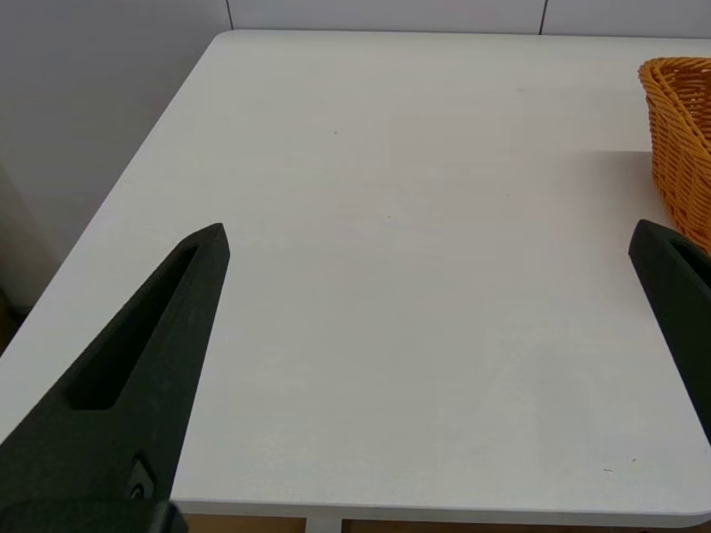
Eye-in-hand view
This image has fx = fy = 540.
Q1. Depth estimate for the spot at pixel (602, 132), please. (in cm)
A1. The camera is 51.1 cm from the spot at pixel (602, 132).

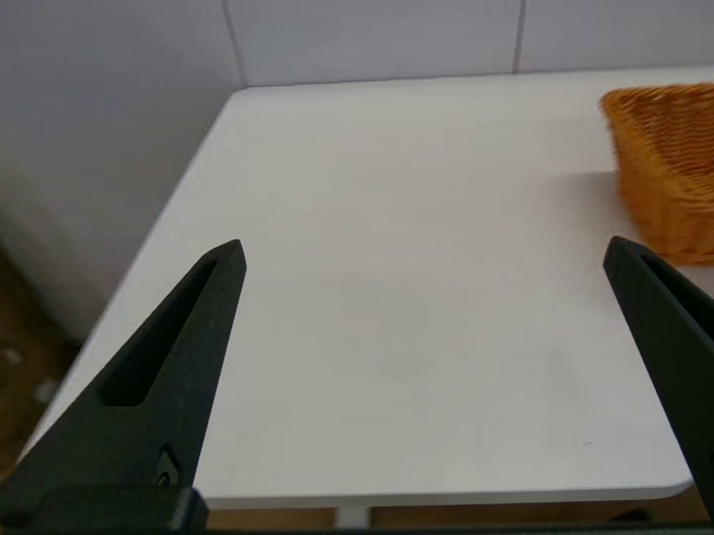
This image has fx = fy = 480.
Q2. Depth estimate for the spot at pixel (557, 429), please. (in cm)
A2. The camera is 29.3 cm from the spot at pixel (557, 429).

